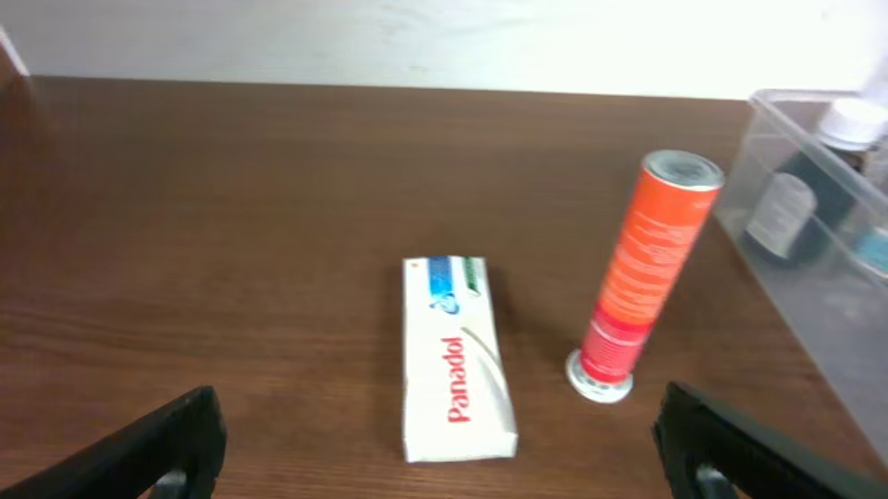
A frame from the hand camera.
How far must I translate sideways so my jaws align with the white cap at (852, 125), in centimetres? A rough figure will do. Right 24 centimetres.
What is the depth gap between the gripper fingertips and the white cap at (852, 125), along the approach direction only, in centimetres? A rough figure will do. 20 centimetres.
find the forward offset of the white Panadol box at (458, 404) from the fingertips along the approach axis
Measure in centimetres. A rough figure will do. 9 centimetres.
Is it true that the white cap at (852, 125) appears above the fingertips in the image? Yes.
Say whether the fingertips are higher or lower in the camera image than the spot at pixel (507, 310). Lower.
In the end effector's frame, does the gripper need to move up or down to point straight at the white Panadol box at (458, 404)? Down.
